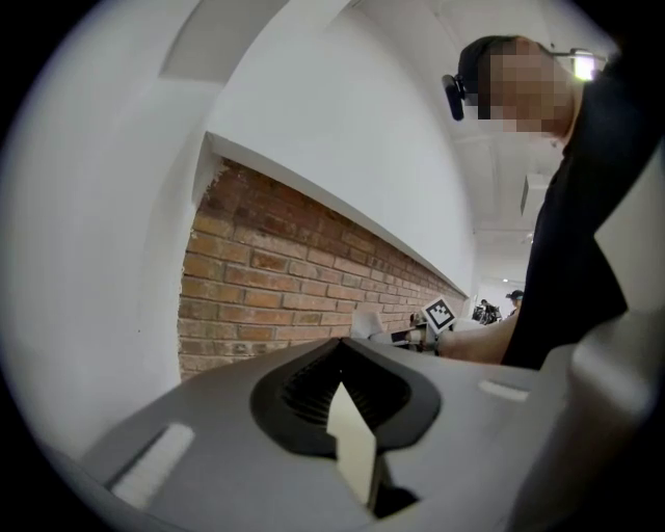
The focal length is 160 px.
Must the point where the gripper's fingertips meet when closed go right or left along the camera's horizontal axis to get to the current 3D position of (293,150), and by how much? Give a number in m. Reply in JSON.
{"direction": "left", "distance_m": 0.100}

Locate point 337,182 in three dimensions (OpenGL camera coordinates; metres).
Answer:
(0.011, 0.228, -0.399)

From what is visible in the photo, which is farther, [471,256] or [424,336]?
[471,256]

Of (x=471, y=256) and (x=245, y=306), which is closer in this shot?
(x=245, y=306)

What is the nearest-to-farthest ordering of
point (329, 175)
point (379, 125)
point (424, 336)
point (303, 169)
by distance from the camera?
1. point (424, 336)
2. point (303, 169)
3. point (329, 175)
4. point (379, 125)

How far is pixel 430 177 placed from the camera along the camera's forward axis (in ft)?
2.69

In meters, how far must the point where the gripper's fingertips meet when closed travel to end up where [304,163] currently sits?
0.38

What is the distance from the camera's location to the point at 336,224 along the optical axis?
1.965 ft

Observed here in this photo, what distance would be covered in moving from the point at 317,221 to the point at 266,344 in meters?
0.46

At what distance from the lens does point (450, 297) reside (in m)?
2.08

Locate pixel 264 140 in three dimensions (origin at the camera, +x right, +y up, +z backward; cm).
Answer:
(-14.8, 27.0, -27.0)

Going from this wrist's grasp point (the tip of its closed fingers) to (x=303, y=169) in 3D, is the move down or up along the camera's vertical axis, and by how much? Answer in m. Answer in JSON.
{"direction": "up", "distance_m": 0.282}

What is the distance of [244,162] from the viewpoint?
0.32 metres

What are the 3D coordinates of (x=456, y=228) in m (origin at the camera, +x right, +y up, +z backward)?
(1.280, 0.389, -1.357)

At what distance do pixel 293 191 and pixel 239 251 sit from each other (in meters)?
0.26

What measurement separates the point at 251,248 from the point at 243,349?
321 millimetres

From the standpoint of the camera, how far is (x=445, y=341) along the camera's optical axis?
10.79 inches

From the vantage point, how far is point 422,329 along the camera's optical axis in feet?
0.97

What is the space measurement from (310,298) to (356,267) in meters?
0.26

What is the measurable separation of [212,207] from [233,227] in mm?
79

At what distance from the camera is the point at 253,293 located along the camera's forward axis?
43.8 centimetres

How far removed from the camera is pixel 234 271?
1.314 feet

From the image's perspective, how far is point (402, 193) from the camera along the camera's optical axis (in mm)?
611

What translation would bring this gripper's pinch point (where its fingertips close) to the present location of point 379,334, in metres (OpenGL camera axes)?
(0.096, -0.100, -0.216)

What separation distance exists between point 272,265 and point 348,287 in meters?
0.34

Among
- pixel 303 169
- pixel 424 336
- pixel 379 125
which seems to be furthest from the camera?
pixel 379 125

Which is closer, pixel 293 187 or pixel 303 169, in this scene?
pixel 303 169
